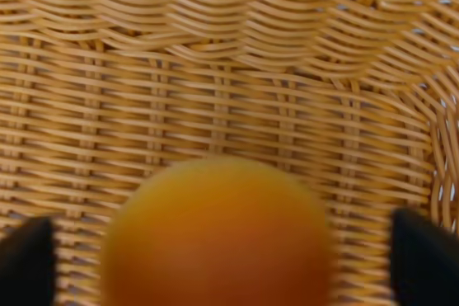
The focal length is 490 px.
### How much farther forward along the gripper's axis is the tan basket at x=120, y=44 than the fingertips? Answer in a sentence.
Projected onto the approach axis, the distance from the fingertips to the tan basket at x=120, y=44 comes to 7.9 centimetres.

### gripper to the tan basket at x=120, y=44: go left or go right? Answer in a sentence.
With respect to the fingers, the tan basket at x=120, y=44 is located on the left.

